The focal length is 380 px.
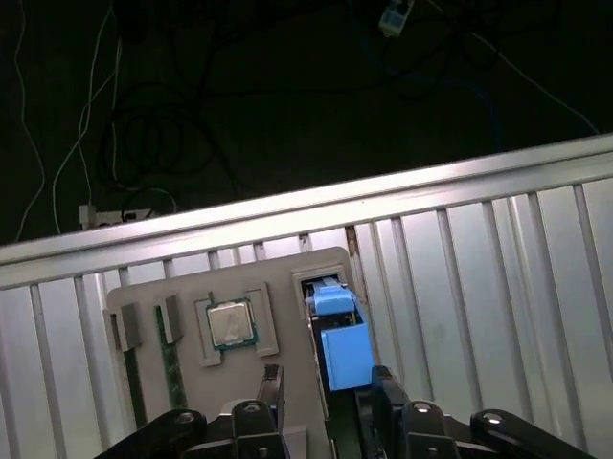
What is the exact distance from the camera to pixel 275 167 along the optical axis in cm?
115.7

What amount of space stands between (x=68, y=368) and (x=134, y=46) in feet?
3.785

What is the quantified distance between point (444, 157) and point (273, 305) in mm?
999

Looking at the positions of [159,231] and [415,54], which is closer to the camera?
[159,231]

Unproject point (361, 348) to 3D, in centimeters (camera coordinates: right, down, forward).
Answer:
(2.4, 4.9, 16.3)

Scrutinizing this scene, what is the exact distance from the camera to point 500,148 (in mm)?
1152

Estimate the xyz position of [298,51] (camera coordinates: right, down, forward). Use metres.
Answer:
(-0.025, -0.564, 1.156)

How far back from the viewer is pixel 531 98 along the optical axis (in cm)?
115.1

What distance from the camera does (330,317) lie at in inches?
6.61

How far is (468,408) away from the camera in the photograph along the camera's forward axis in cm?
31.7

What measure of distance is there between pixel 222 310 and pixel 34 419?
19.4 cm

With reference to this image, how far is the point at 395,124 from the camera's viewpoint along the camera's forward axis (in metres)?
1.154

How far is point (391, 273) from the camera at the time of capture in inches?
12.63

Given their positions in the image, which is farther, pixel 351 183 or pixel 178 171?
pixel 178 171

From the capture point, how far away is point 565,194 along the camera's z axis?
12.60 inches

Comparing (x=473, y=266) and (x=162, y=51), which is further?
(x=162, y=51)

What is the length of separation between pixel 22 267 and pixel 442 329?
14.40 inches
